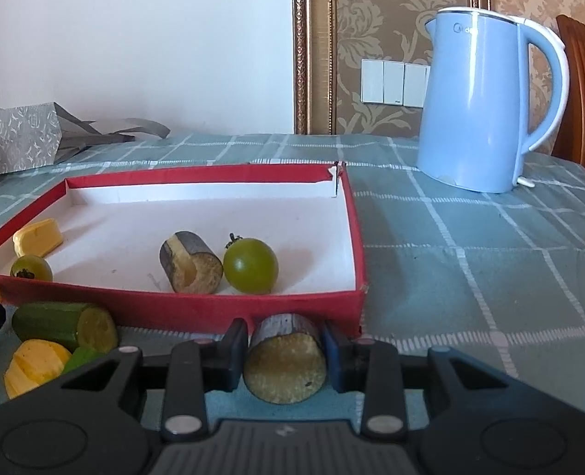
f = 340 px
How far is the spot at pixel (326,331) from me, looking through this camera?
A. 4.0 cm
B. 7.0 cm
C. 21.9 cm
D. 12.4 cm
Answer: D
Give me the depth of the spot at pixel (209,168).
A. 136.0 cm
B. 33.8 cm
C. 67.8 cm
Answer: B
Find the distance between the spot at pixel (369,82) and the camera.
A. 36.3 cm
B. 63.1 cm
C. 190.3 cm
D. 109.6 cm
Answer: B
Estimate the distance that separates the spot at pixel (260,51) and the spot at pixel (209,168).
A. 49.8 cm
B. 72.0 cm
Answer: A
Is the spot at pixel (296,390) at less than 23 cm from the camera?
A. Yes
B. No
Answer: A
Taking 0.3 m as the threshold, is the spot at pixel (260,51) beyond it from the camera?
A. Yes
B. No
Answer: A
